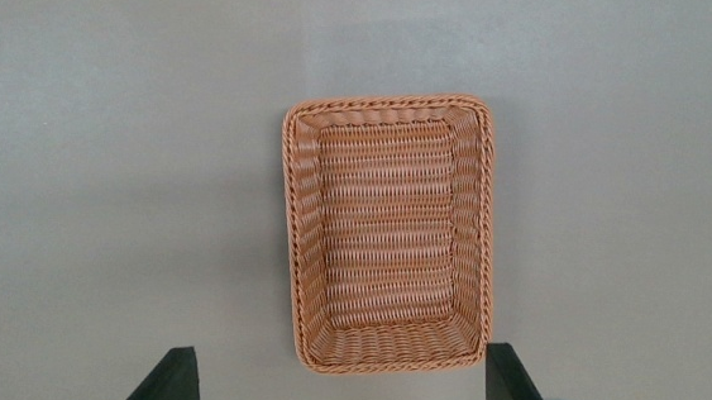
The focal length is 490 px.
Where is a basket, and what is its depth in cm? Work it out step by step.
Location: (390, 174)
Edge pixels: (386, 98), (395, 370)
Apparent size = sqrt((395 - 386)**2 + (370 - 98)**2) = 272 px
Real size ~ 33.7 cm
Distance = focal length * real size / apparent size = 490 * 33.7 / 272 = 60.7 cm
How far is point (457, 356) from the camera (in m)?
0.616
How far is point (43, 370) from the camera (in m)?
0.670
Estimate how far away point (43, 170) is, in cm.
63.1
